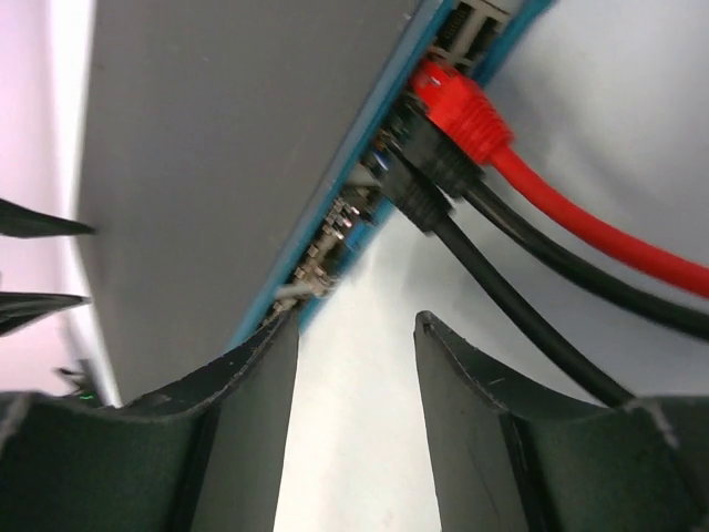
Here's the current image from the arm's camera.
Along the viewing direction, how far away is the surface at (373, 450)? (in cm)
20.1 cm
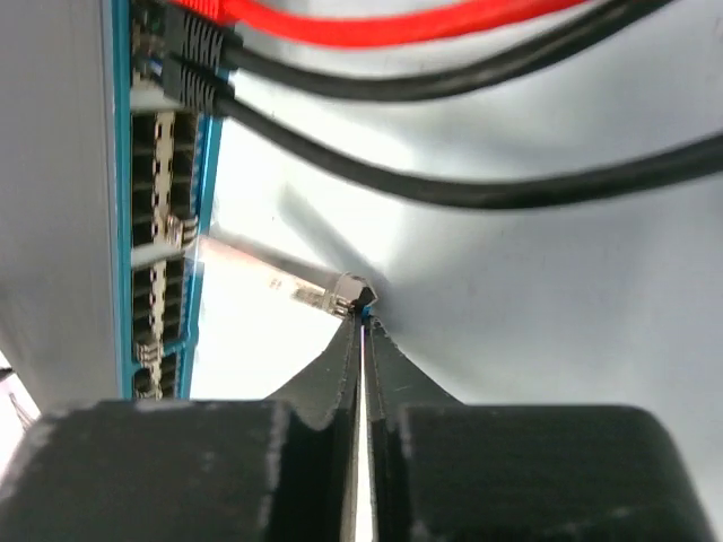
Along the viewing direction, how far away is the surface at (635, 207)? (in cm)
9.4 cm
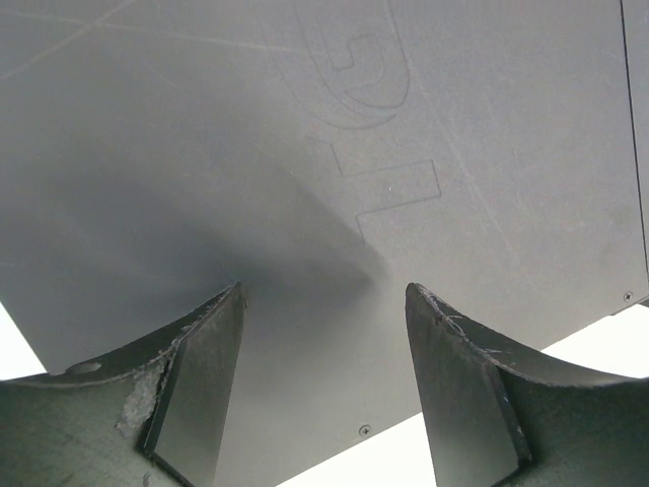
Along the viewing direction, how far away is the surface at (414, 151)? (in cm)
14.7 cm
